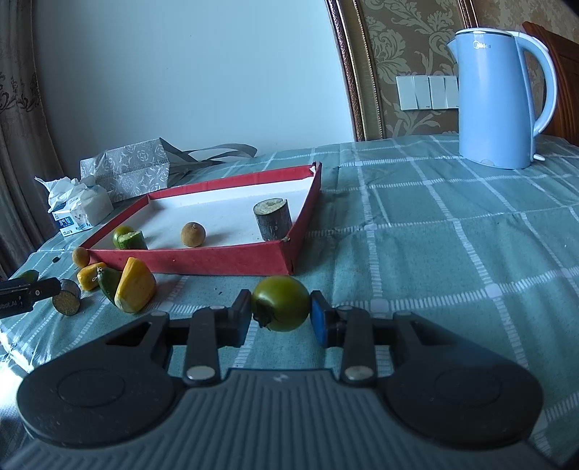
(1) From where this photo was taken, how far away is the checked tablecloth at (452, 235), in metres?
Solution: around 0.213m
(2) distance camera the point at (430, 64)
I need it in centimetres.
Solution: around 50.0cm
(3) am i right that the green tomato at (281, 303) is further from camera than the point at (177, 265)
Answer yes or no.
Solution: no
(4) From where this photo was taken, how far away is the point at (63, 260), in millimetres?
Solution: around 367mm
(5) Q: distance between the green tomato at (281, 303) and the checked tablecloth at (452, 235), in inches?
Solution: around 7.2in
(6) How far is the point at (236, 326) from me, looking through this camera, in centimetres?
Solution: around 9.2cm
